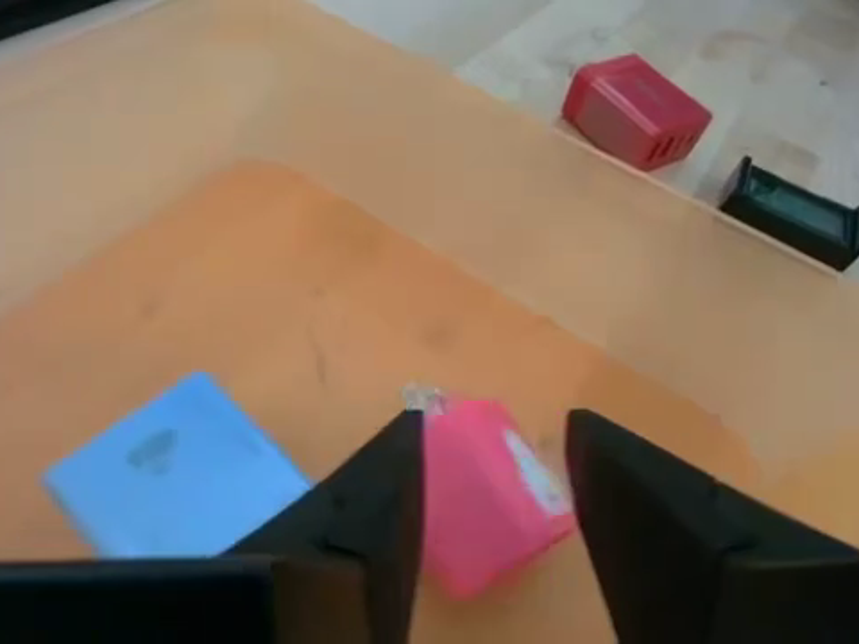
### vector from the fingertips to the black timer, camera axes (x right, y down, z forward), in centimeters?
(15.2, -7.3, 15.5)

